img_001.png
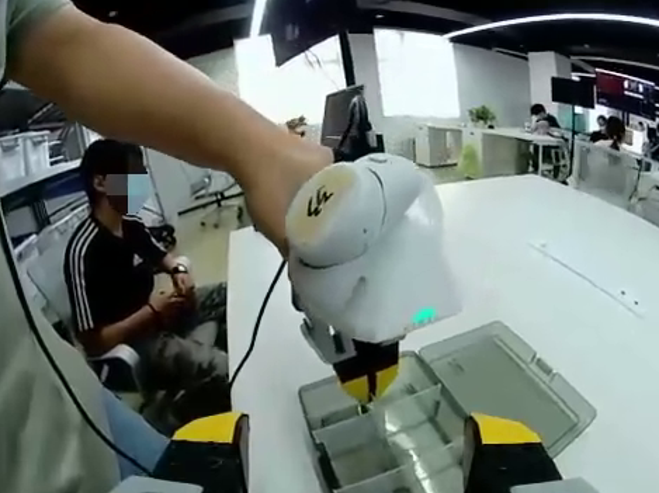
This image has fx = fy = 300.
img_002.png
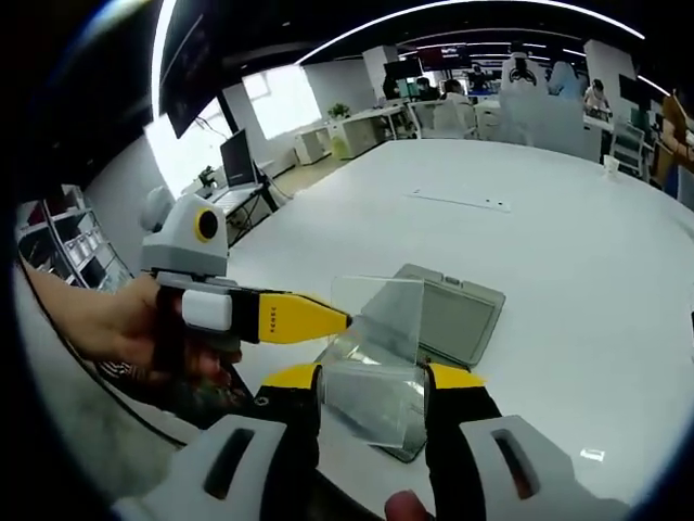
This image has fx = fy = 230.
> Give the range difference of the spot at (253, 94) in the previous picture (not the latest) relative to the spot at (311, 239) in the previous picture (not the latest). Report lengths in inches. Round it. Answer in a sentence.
It's 143 in deeper.
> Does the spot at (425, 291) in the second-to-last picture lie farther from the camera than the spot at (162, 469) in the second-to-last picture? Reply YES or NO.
YES.
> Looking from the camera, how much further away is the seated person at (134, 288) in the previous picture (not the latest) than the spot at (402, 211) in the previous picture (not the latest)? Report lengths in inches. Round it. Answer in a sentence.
Depth difference is 28 in.
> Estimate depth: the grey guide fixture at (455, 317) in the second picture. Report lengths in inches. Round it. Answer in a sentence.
The camera is 11 in from the grey guide fixture at (455, 317) in the second picture.
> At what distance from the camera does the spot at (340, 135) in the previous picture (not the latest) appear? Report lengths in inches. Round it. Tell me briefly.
Maybe 38 in.
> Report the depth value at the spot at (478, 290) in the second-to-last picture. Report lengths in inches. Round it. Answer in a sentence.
It's roughly 16 in from the lens.
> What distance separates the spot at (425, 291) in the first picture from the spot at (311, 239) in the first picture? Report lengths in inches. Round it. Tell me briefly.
roughly 2 in
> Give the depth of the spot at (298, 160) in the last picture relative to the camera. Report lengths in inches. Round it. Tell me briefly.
Estimated at 174 in.
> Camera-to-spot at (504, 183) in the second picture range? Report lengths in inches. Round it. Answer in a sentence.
It's 21 in away.
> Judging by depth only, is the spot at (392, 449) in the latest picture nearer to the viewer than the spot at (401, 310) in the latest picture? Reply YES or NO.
NO.
